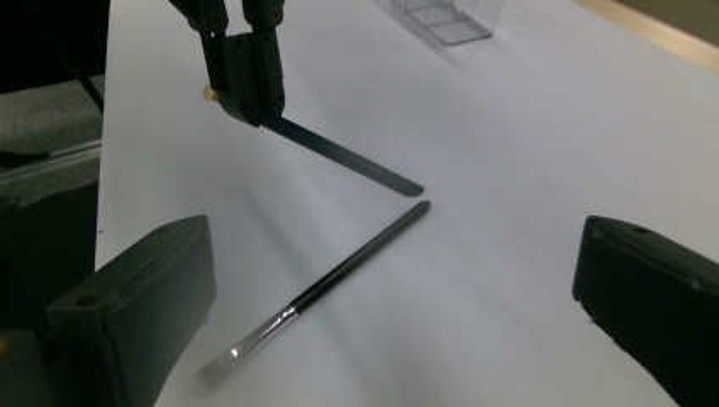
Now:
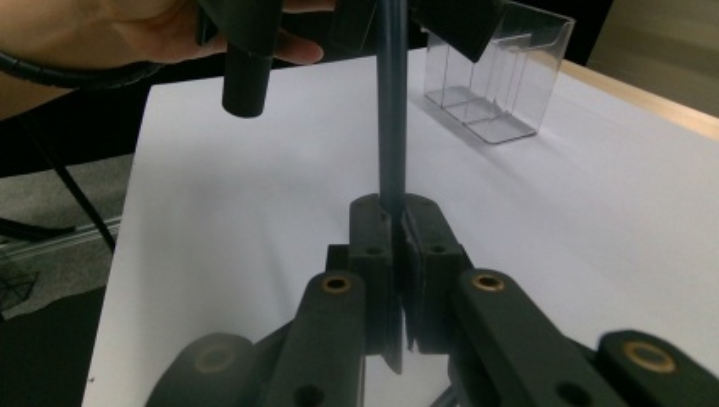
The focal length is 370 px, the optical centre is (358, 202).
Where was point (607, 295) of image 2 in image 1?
[526, 165]
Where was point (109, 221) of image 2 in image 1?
[83, 146]
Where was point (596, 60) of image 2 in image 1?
out of view
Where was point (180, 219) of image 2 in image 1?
[159, 112]
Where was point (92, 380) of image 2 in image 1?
[101, 231]
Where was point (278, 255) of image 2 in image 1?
[251, 139]
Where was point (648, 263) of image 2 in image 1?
[564, 141]
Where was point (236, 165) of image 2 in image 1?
hidden
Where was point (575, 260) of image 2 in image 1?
[505, 139]
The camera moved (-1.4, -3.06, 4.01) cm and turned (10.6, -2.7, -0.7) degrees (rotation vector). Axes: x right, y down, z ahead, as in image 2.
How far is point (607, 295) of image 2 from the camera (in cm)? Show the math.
In image 1: (526, 165)
Lens distortion: small
Without the rotation = (526, 165) rotated by (-10.6, 2.7, 0.7) degrees = (547, 236)
Parallax in x = 547 - 607 = -60 px
Pixels from centre = 547 - 358 = 189 px
Depth = (focal length * move right - pixels from centre * move ahead) / parallax = (370 * (-1.4) - 189 * 4.01) / (-60) = (-518 - 757.89) / (-60) = -1275.89 / (-60) = 21.3 cm
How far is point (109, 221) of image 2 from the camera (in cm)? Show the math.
In image 1: (83, 146)
Lens distortion: small
Without the rotation = (83, 146) rotated by (-10.6, 2.7, 0.7) degrees = (112, 212)
Parallax in y = 212 - 221 = -9 px, too small to triangulate
Depth by eye ~ 128.3 cm
